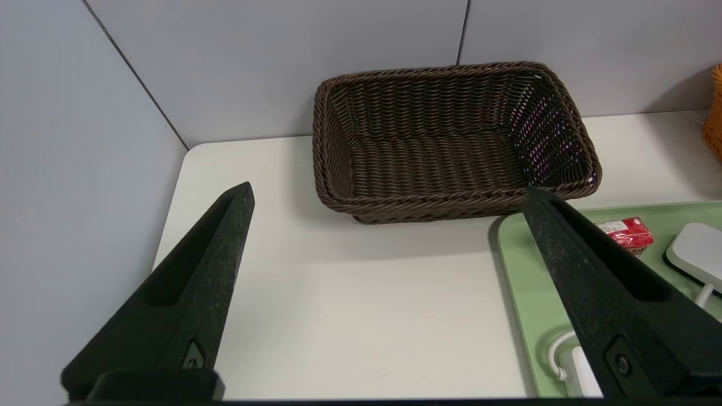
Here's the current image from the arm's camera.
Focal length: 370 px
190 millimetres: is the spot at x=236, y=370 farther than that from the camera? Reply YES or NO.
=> YES
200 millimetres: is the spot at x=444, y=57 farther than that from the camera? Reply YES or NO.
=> YES
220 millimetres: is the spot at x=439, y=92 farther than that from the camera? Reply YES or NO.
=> YES
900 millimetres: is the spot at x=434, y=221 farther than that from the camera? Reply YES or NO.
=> NO
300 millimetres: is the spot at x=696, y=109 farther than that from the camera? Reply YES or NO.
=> YES
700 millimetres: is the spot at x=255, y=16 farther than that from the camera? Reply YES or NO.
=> NO
